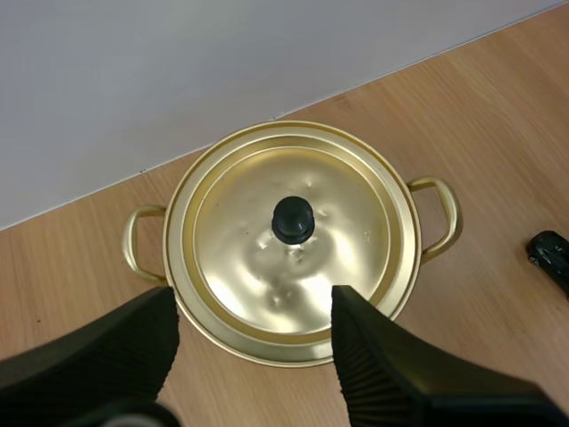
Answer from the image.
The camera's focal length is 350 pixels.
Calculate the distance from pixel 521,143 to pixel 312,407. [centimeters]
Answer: 31.1
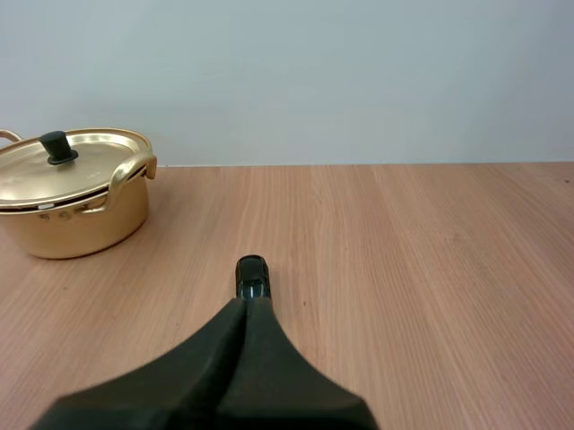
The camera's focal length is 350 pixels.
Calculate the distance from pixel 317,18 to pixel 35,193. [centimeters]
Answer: 33.0
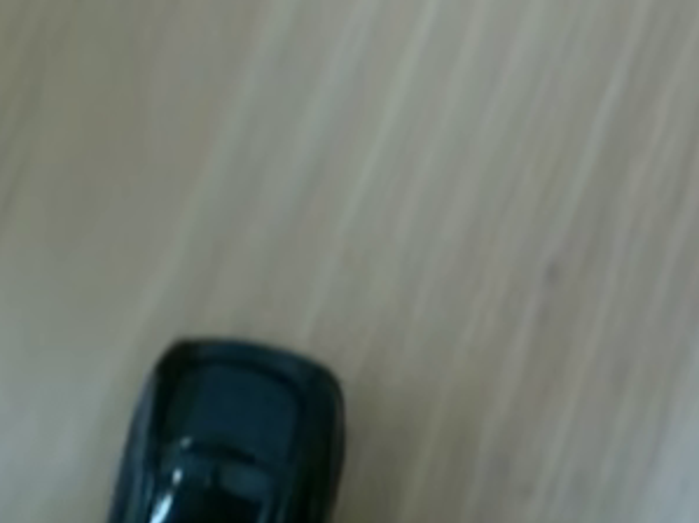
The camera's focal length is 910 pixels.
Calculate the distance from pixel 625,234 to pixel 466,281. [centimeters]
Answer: 2.5
